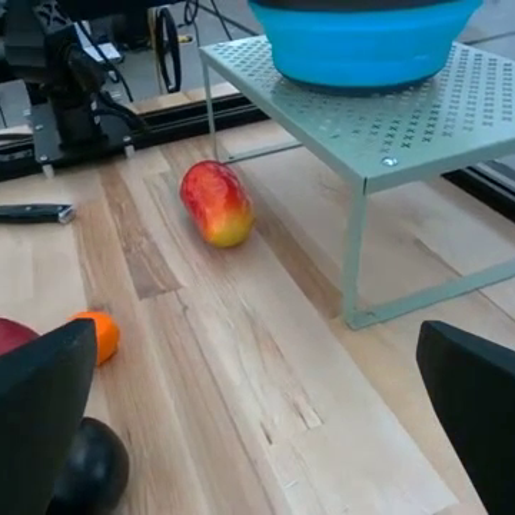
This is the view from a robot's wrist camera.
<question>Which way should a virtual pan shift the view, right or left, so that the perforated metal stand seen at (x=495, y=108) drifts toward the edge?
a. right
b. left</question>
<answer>b</answer>
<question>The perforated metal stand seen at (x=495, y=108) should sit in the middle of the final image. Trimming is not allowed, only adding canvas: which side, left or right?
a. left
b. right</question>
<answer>b</answer>
